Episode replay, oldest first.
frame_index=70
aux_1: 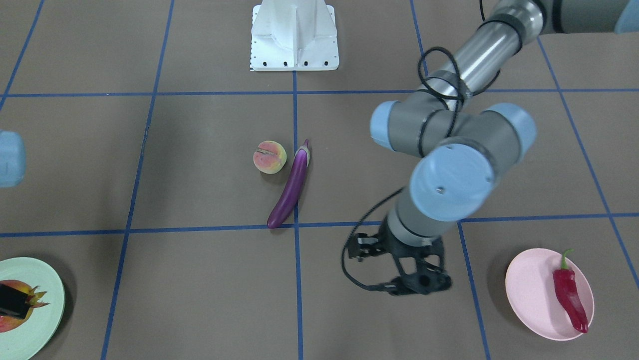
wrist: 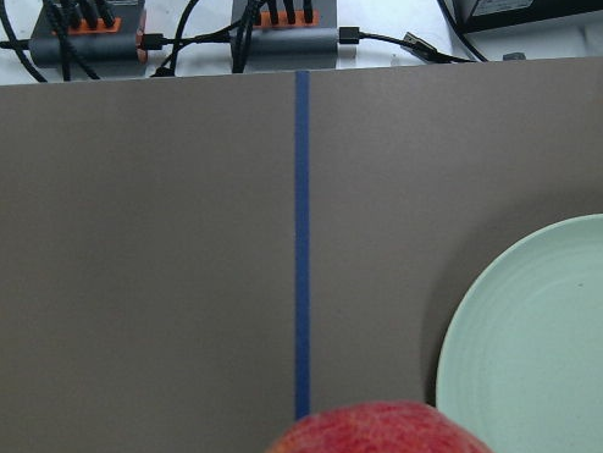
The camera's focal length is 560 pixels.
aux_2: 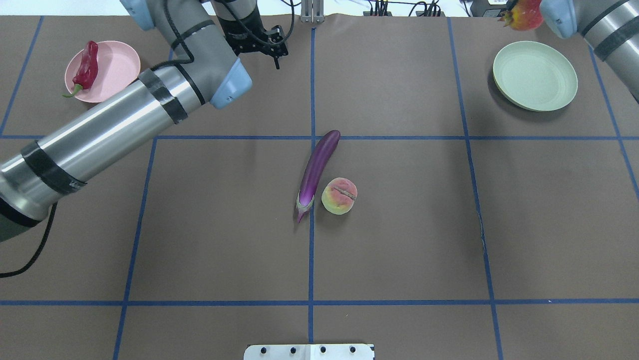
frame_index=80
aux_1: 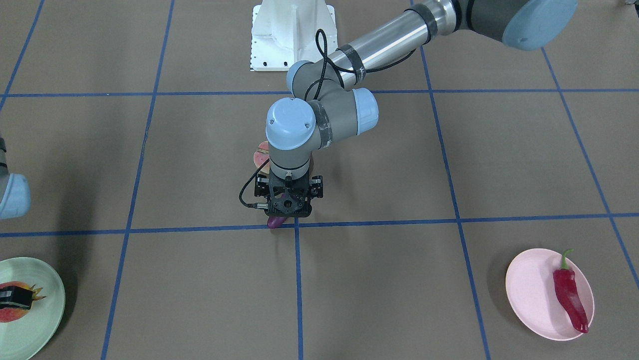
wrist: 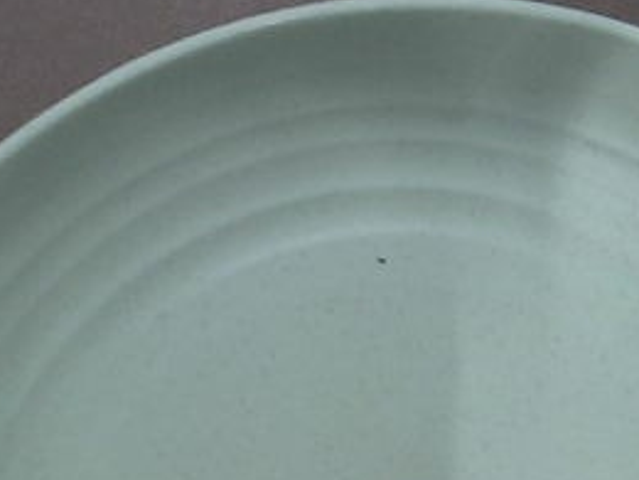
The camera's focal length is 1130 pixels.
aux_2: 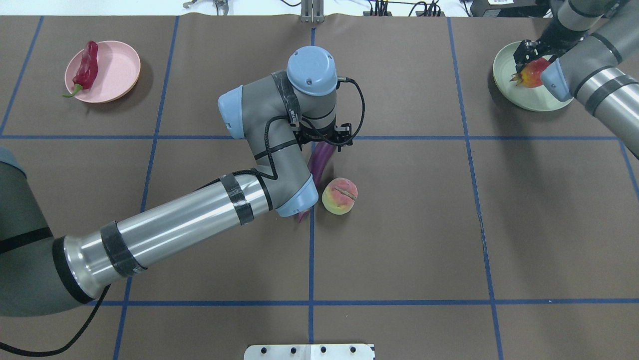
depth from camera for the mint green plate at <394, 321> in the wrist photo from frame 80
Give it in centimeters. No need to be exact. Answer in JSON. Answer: {"estimate_cm": 21}
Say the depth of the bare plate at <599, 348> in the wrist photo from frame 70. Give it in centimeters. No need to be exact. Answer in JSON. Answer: {"estimate_cm": 37}
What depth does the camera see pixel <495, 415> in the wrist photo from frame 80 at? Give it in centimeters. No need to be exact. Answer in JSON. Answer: {"estimate_cm": 22}
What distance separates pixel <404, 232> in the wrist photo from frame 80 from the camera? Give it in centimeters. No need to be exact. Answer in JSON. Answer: {"estimate_cm": 21}
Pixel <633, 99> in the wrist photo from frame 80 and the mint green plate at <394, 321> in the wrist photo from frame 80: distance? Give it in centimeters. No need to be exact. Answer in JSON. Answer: {"estimate_cm": 6}
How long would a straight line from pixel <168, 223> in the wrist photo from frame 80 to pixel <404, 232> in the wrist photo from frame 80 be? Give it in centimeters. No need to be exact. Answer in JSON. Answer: {"estimate_cm": 4}
